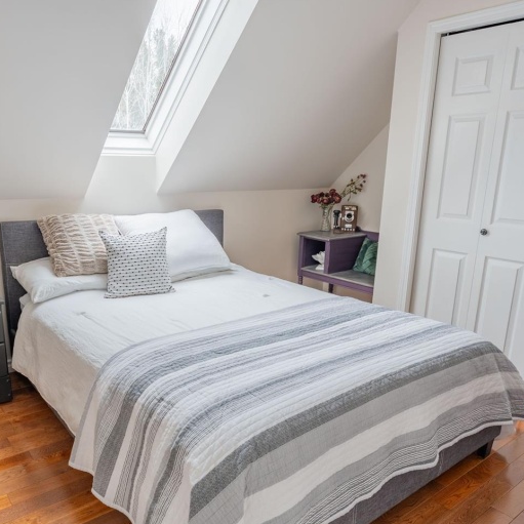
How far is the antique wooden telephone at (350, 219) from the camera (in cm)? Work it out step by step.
Edge pixels: (350, 204), (347, 231)
Physical size across the line of sight ≈ 22.4 cm
Size in the image = sqrt((350 - 347)^2 + (231 - 204)^2) = 27 px
Focal length ≈ 490 px
Distance from the camera = focal length * physical size / size in the image = 490 * 22.4 / 27 = 406.5 cm
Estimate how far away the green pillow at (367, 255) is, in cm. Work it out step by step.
Edge pixels: (373, 240), (363, 273)
Physical size across the line of sight ≈ 26.3 cm
Size in the image = sqrt((373 - 363)^2 + (273 - 240)^2) = 34 px
Distance from the camera = focal length * physical size / size in the image = 490 * 26.3 / 34 = 379.0 cm
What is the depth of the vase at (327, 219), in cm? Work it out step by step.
Edge pixels: (328, 204), (325, 231)
Physical size across the line of sight ≈ 23.2 cm
Size in the image = sqrt((328 - 325)^2 + (231 - 204)^2) = 27 px
Distance from the camera = focal length * physical size / size in the image = 490 * 23.2 / 27 = 421.0 cm
